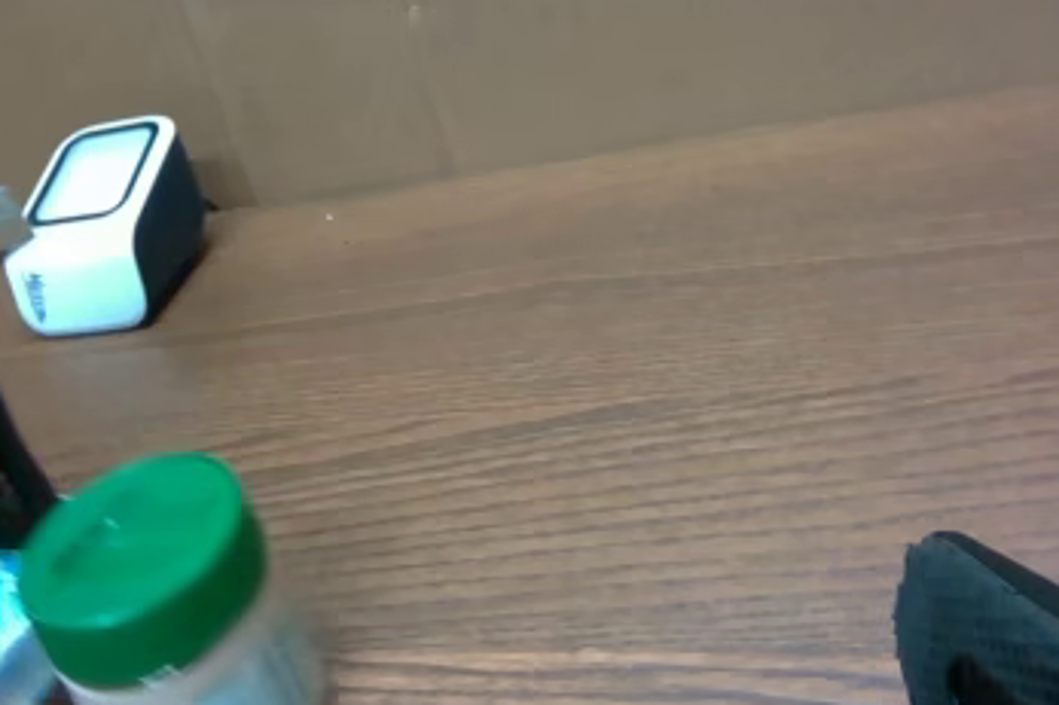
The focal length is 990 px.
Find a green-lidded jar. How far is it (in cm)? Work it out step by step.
Position in the image: (169, 630)
Endpoints: (66, 679), (272, 586)
Apparent size = sqrt((272 - 66)^2 + (679 - 586)^2) = 226 px
Real size: about 5.4 cm
Distance = focal length * real size / apparent size = 990 * 5.4 / 226 = 23.7 cm
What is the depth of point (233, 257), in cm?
63.9
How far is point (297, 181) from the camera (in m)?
0.697
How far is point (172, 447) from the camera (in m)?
0.463
